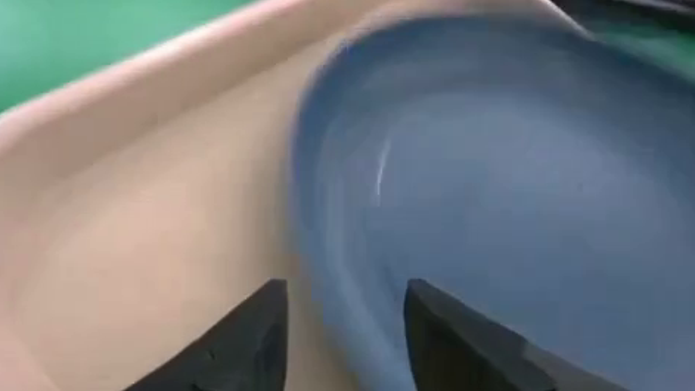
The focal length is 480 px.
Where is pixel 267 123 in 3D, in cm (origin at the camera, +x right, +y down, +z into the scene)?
(-4.0, -3.6, 23.5)

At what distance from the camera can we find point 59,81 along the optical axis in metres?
0.223

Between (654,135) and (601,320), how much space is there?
0.426 ft

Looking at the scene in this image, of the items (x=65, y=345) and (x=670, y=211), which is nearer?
(x=65, y=345)

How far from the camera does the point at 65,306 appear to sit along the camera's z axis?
0.537 feet

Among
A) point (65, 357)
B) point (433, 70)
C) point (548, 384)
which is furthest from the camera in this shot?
point (433, 70)

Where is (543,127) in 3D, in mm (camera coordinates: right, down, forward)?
(108, -37, 278)

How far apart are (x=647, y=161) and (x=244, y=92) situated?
22.7cm

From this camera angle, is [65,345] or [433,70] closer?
[65,345]

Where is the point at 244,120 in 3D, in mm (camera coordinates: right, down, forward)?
(-51, -37, 231)

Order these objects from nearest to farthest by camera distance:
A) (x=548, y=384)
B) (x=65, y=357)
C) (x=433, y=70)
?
1. (x=548, y=384)
2. (x=65, y=357)
3. (x=433, y=70)

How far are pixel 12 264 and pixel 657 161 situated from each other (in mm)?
324

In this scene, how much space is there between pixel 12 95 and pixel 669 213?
0.337 metres

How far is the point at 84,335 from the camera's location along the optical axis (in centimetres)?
16.2

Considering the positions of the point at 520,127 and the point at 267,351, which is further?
the point at 520,127

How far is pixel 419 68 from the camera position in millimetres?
256

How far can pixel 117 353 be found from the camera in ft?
0.534

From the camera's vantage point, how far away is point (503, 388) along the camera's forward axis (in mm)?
64

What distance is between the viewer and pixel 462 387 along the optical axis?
7.6 cm

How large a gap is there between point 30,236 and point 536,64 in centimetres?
27.0

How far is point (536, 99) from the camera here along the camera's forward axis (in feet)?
0.930

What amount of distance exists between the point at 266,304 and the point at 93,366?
11.0cm

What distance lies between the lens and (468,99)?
267 millimetres
